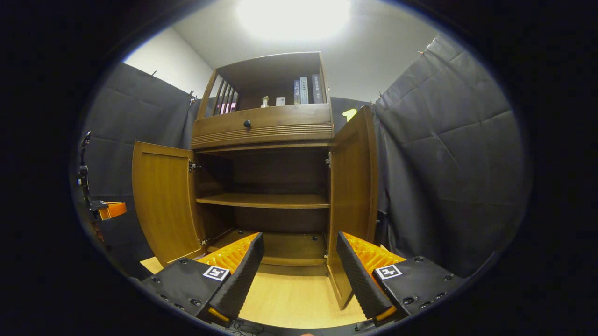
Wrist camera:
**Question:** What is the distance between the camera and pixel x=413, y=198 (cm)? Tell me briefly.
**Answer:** The camera is separated from pixel x=413, y=198 by 75.6 cm.

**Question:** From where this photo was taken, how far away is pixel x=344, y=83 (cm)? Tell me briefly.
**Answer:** Pixel x=344, y=83 has a depth from the camera of 129.3 cm.

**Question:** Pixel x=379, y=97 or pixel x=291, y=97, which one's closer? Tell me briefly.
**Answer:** Between pixel x=291, y=97 and pixel x=379, y=97, the lens is nearest to pixel x=291, y=97.

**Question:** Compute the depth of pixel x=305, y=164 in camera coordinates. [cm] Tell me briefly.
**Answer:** Relative to the camera, pixel x=305, y=164 sits at a depth of 86.0 cm.

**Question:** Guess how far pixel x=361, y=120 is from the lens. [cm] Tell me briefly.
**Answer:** The distance between the lens and pixel x=361, y=120 is 20.2 cm.

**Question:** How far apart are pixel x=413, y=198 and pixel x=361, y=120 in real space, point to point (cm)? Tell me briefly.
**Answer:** distance from pixel x=413, y=198 to pixel x=361, y=120 is roughly 89.2 cm

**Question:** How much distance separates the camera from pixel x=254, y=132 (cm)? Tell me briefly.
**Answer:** The camera is separated from pixel x=254, y=132 by 48.0 cm.

